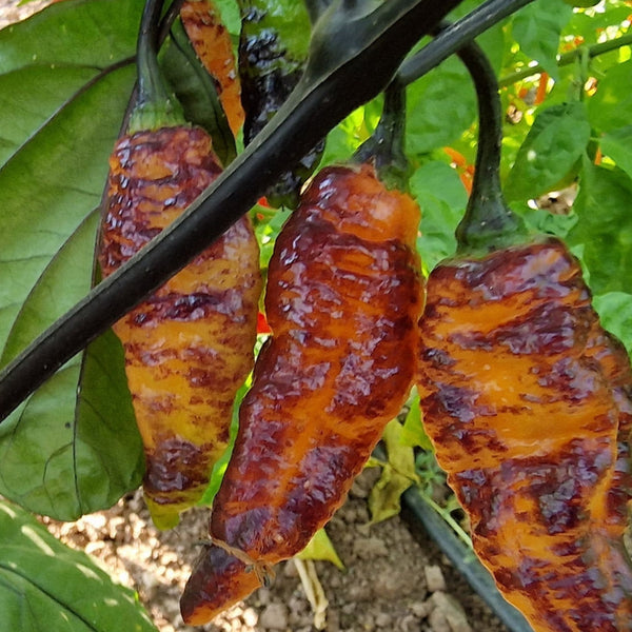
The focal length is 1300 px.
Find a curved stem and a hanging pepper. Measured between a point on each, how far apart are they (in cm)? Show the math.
Curved stem: pixel (486, 183), depth ≈ 23.3 cm
Hanging pepper: pixel (316, 377), depth ≈ 23.1 cm
Offset across the image ≈ 4.6 cm
Depth offset = 23.3 - 23.1 = 0.2 cm
Straight-line distance = √(offset across the image² + depth offset²) = √(4.6² + 0.2²) = 4.6 cm
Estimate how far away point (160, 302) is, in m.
0.238
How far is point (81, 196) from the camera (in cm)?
27.9
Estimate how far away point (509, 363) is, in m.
0.221
